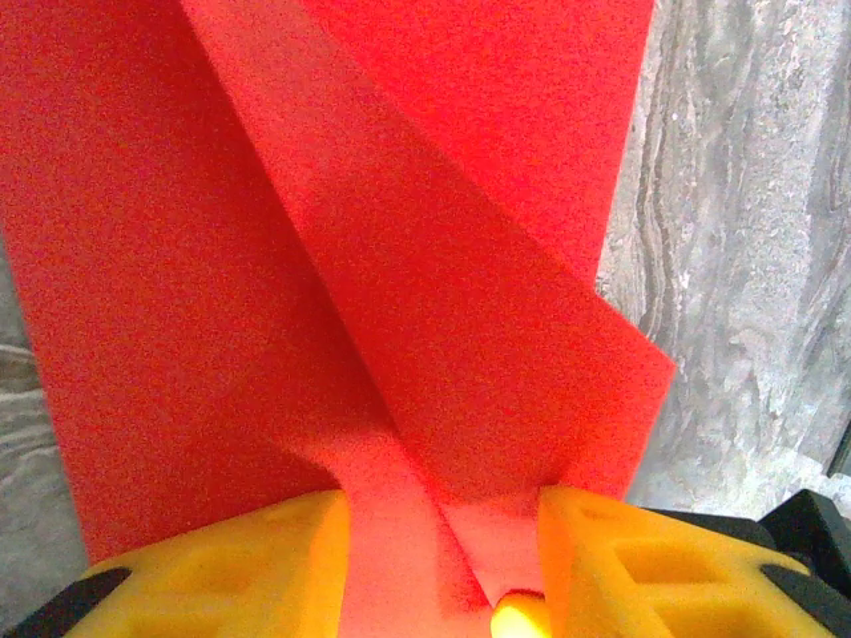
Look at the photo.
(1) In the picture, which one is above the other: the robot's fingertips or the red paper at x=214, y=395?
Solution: In the picture, the red paper at x=214, y=395 is above the robot's fingertips.
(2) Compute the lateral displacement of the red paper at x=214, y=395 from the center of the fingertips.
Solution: Just about 29 mm left.
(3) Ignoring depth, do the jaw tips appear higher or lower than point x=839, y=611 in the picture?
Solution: The jaw tips are higher in the picture.
